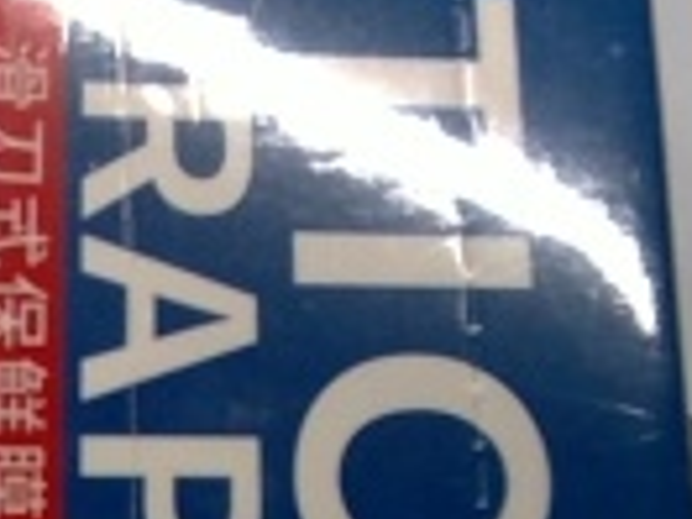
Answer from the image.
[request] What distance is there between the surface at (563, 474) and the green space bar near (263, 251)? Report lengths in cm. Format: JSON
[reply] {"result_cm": null}
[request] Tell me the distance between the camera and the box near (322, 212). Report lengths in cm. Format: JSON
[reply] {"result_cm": 7.3}
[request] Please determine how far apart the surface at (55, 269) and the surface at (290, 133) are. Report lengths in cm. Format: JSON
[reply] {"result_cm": 1.7}
